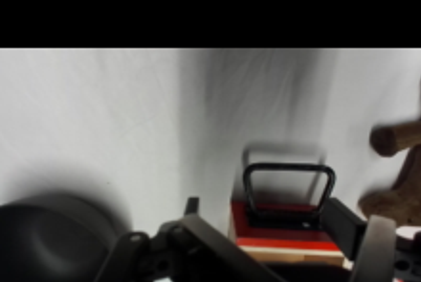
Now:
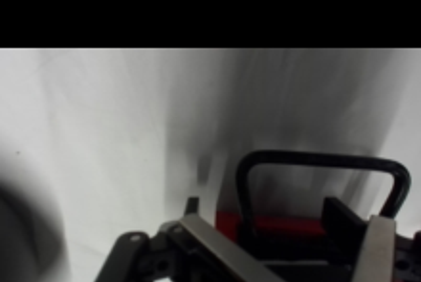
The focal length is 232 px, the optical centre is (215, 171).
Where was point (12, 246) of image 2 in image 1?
[115, 237]
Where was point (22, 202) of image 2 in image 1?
[108, 213]
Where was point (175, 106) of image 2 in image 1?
[200, 153]
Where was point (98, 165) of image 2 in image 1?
[156, 188]
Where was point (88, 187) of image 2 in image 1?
[150, 201]
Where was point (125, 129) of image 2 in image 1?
[172, 167]
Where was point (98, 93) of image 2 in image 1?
[158, 149]
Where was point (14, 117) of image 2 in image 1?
[109, 165]
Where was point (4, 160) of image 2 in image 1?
[101, 189]
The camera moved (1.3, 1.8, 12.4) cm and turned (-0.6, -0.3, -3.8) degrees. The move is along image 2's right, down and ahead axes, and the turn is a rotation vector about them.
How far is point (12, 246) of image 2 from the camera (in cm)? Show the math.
Same point in image 1: (115, 237)
Lens distortion: small
Without the rotation = (115, 237) rotated by (0.6, 0.3, 3.8) degrees = (113, 228)
Shift in x = 113 − 12 = 101 px
Pixels from centre = 113 − 215 = -102 px
Depth = (focal length × move right − pixels from centre × move ahead) ÷ shift = (232 × 1.3 − (-102) × 12.4) ÷ 101 = (301.6 − (-1264.8)) ÷ 101 = 1566.4 ÷ 101 = 15.5 cm
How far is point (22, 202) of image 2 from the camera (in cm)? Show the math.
Same point in image 1: (108, 213)
Lens distortion: small
Without the rotation = (108, 213) rotated by (0.6, 0.3, 3.8) degrees = (107, 203)
Shift in x = 107 − 22 = 85 px
Pixels from centre = 107 − 215 = -108 px
Depth = (focal length × move right − pixels from centre × move ahead) ÷ shift = (232 × 1.3 − (-108) × 12.4) ÷ 85 = (301.6 − (-1339.2)) ÷ 85 = 1640.8 ÷ 85 = 19.3 cm
